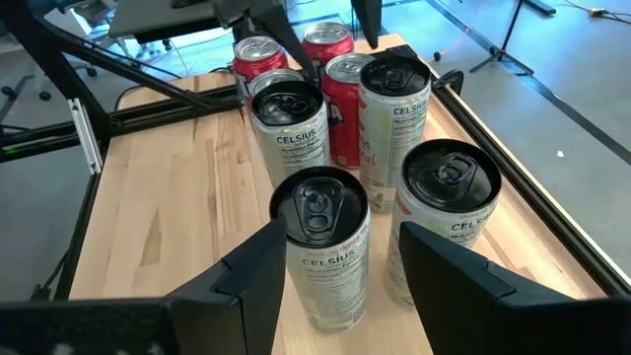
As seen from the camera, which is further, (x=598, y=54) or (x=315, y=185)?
(x=598, y=54)

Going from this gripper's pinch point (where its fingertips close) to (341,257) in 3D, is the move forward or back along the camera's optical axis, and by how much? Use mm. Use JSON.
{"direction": "forward", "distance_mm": 60}

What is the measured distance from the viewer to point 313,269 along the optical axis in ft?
0.576

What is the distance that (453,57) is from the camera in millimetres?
2338

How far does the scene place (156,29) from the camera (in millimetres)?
961

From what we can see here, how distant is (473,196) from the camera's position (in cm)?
17.1

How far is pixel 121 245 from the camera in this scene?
0.524 metres

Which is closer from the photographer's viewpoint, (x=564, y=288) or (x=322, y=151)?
(x=322, y=151)

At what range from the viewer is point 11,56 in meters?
3.051

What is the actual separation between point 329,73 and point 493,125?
5.993ft

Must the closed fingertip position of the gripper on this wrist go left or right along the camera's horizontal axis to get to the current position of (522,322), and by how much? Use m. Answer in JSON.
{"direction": "right", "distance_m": 0.023}

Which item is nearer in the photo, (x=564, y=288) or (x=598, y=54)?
(x=564, y=288)

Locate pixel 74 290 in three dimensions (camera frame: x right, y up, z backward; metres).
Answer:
(-0.375, -0.172, -0.478)

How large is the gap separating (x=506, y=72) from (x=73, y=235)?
2.486m

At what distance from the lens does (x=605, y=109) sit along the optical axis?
1840 millimetres

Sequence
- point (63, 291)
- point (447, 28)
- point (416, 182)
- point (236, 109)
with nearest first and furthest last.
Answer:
point (416, 182) → point (63, 291) → point (236, 109) → point (447, 28)

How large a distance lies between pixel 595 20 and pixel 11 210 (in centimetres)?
421.5

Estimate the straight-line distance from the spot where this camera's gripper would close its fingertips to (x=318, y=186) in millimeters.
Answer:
77

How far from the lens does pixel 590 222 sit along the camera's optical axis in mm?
1395

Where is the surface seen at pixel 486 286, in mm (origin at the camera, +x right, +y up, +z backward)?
(33, -22, -63)

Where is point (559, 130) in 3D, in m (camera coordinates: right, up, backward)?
(1.330, 0.261, -1.768)

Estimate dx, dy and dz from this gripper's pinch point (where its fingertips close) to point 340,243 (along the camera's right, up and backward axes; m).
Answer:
(-0.001, -0.015, -0.052)

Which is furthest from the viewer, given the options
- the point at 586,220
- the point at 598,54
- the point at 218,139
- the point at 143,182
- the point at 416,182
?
the point at 598,54

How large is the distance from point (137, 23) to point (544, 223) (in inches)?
45.63

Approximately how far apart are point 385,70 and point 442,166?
10.7 centimetres

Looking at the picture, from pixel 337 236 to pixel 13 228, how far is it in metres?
2.230

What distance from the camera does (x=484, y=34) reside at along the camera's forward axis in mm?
2533
